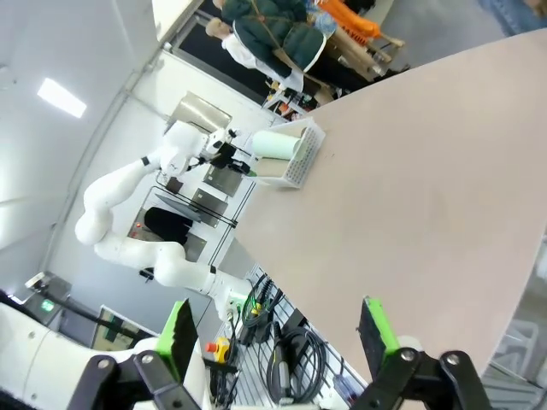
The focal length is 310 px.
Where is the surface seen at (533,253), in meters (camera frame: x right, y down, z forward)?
(0.272, 0.040, 0.241)

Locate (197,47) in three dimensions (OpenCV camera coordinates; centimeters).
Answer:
(-115.4, -255.5, 416.5)

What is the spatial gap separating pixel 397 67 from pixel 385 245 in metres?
2.784

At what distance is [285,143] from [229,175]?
11.772 ft

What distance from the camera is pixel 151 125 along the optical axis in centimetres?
413.6

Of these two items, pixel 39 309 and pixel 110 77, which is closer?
pixel 110 77

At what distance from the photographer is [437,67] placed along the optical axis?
534 millimetres

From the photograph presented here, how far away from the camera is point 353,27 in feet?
8.624

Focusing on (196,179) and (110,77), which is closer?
(110,77)

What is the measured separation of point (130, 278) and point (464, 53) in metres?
4.453

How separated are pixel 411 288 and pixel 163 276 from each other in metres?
0.851

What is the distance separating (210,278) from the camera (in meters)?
1.125

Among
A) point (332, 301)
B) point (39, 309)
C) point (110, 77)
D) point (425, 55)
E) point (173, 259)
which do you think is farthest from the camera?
point (39, 309)

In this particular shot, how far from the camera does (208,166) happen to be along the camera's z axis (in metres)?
4.319

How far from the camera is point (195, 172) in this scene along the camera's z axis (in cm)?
427.6

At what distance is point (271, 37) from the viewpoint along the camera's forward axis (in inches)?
76.89

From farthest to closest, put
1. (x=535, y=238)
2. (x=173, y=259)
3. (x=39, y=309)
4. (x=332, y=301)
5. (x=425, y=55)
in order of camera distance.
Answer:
(x=39, y=309)
(x=425, y=55)
(x=173, y=259)
(x=332, y=301)
(x=535, y=238)

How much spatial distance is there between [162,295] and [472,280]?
14.366ft

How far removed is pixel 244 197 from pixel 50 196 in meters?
2.752

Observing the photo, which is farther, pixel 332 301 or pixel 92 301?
pixel 92 301

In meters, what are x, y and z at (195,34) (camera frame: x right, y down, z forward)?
(-1.206, -2.780, 4.123)

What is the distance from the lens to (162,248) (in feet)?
3.569

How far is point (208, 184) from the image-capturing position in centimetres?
434.0
